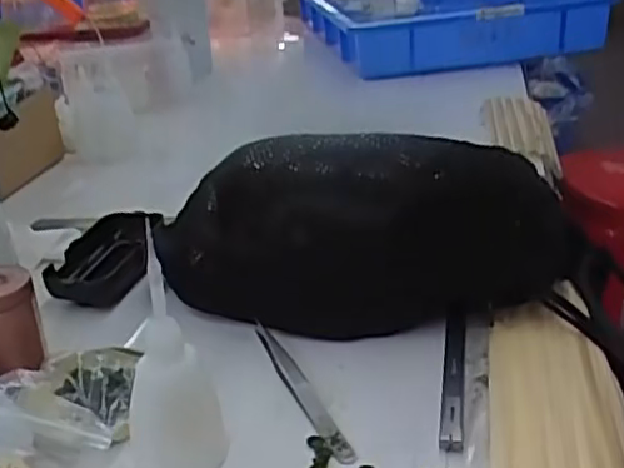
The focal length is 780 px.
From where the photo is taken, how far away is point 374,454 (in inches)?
14.75

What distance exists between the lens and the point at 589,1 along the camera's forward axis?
43.35 inches

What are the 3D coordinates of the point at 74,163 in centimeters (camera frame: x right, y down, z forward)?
(-25.9, -7.7, 84.3)

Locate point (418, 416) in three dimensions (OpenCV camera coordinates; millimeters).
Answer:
(53, 91, 395)

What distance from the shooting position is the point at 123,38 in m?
1.011

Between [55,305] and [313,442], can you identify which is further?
[55,305]

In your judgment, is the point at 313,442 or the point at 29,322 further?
the point at 29,322

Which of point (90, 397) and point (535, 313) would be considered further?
point (535, 313)

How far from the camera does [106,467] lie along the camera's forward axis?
379 millimetres

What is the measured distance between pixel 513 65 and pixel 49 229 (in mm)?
709

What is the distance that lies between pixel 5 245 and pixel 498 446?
13.40 inches

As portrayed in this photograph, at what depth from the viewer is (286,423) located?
1.332 feet

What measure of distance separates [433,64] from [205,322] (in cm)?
68.9

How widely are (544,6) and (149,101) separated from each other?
55.4 cm

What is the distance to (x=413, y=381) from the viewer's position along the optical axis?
0.427 m

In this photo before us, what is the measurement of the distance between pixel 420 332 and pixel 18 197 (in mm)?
570

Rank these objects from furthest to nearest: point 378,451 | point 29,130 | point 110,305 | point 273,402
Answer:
point 29,130 > point 110,305 > point 273,402 > point 378,451

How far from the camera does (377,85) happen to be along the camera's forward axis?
3.498 ft

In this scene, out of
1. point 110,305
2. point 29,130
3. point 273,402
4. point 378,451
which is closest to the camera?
point 378,451

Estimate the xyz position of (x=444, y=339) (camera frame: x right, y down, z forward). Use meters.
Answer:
(0.076, 0.061, 0.452)

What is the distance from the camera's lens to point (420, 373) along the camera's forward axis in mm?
432

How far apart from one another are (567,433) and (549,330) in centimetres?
8.8

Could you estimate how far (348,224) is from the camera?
1.482ft
